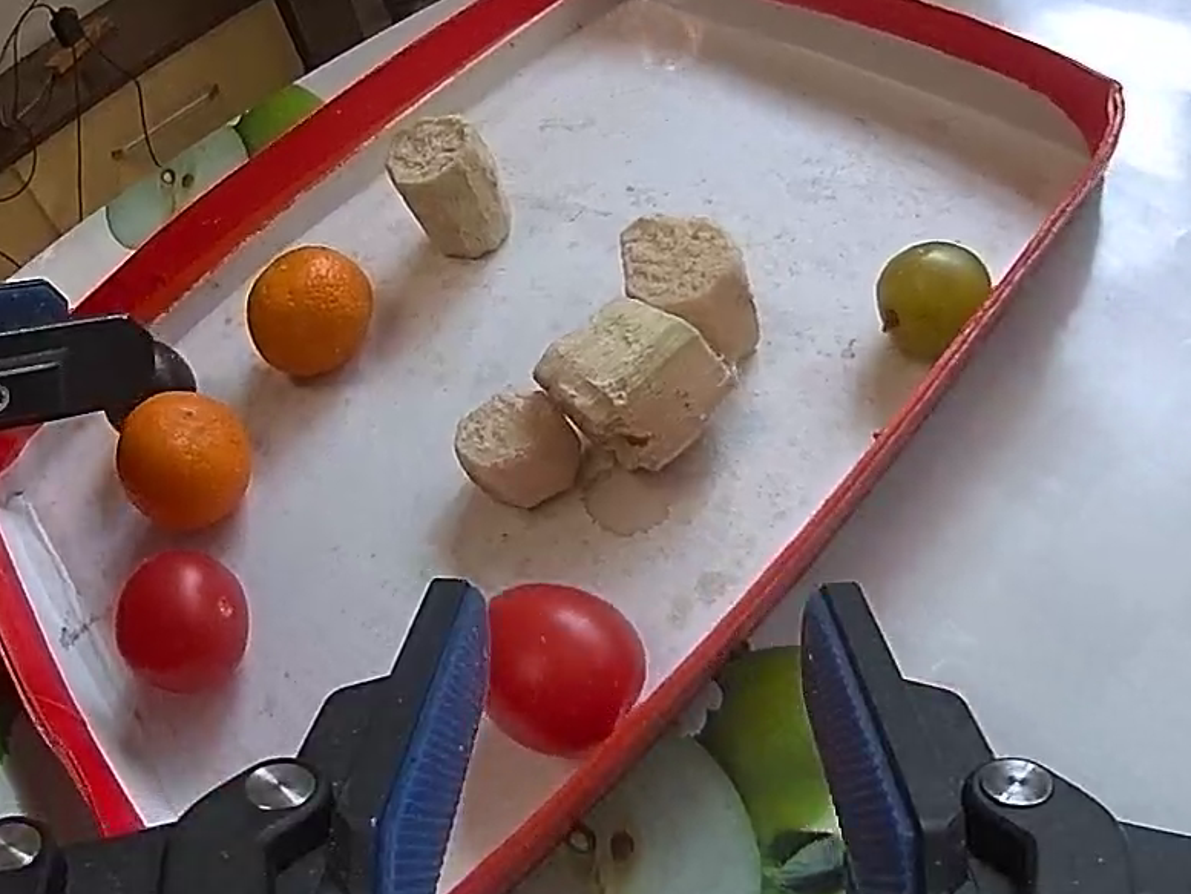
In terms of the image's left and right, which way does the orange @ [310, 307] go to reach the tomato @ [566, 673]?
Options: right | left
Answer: right
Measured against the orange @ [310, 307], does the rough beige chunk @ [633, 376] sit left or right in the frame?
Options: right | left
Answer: right
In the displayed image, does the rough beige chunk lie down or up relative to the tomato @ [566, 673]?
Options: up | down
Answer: up
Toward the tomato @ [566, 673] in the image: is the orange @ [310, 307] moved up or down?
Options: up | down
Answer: down
